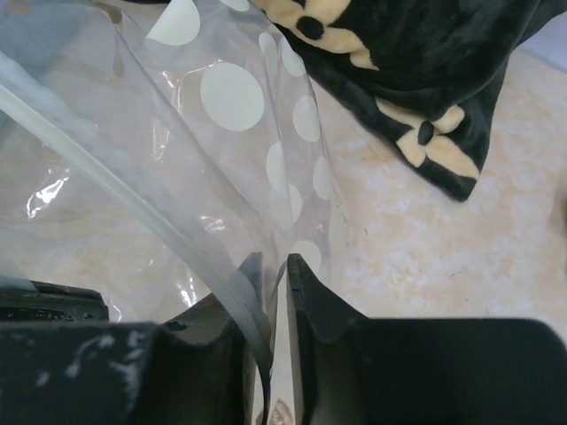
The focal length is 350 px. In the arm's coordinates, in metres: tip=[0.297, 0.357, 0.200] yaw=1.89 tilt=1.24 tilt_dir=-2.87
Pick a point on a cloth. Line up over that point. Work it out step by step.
Cloth: at (416, 66)
Spot straight below the gripper: (250, 308)
Error right in the picture ≈ 0.149 m
Error up in the picture ≈ 0.220 m
Picture right, in the arm's axes = (cos(yaw), sin(yaw)) = (cos(1.89), sin(1.89)) = (-0.314, 0.949)
Picture up, in the arm's axes = (-sin(yaw), cos(yaw)) = (-0.949, -0.314)
Move = error right × picture right + error up × picture up = 0.149 × (-0.314, 0.949) + 0.220 × (-0.949, -0.314) = (-0.256, 0.072) m
New position = tip + move = (0.297, 0.357) + (-0.256, 0.072) = (0.041, 0.429) m
Length of the move = √((-0.256)² + 0.072²) = 0.266 m
Lined up before the move (within 0.02 m)? 0.266 ≥ 0.02, so no
